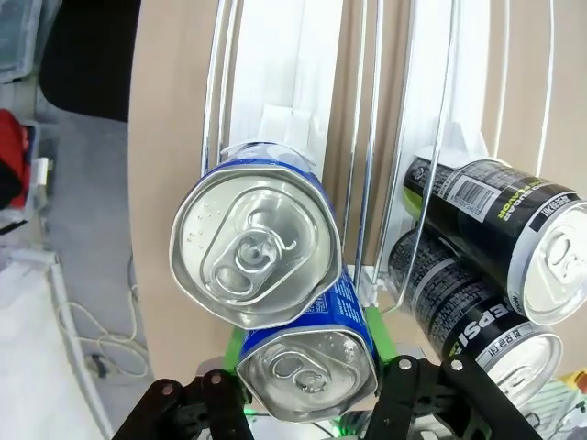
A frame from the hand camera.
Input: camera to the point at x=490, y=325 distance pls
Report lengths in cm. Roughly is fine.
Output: Roughly 13 centimeters.
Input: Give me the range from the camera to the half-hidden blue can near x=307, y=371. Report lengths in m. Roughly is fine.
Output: It's about 0.11 meters away.
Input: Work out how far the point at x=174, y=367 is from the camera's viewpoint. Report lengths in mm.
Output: 286 millimeters or so.
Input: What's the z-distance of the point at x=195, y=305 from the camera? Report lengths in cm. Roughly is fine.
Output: It's about 26 centimeters away.
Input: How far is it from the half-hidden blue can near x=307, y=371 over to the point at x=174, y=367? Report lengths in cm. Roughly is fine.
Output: I get 22 centimeters.
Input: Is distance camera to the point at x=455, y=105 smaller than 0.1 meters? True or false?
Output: False.
